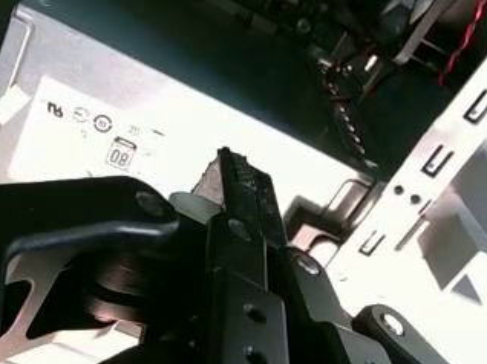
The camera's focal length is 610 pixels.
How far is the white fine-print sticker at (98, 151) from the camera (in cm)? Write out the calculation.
Actual size ~ 4.9 cm
Edge pixels: (24, 126), (155, 171)
Apparent size = sqrt((155 - 24)**2 + (171 - 126)**2) = 139 px
Depth = focal length * actual size / apparent size = 610 * 4.9 / 139 = 21.5 cm
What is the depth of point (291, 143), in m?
0.216
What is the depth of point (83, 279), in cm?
11.3
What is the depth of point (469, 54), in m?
0.193
